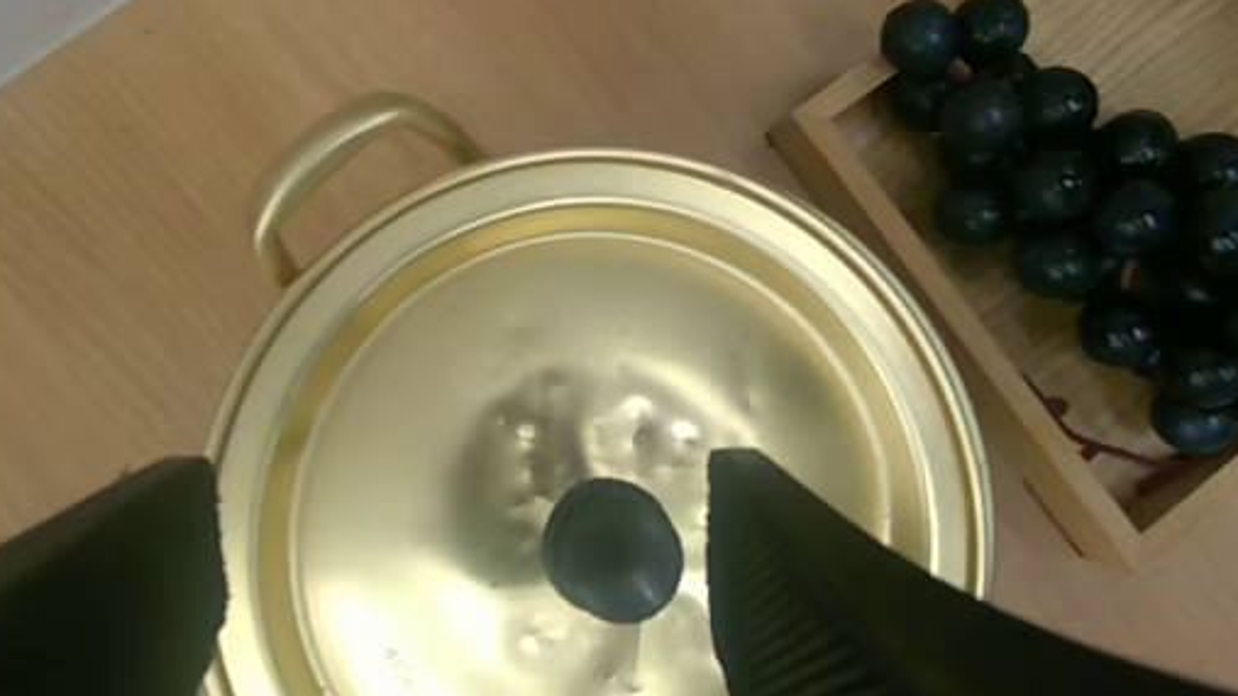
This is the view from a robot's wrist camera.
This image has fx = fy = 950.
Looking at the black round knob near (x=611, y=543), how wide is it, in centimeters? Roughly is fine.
3
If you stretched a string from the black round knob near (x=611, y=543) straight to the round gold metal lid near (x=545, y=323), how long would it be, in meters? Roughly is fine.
0.05
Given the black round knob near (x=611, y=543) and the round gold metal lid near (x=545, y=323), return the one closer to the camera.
black round knob
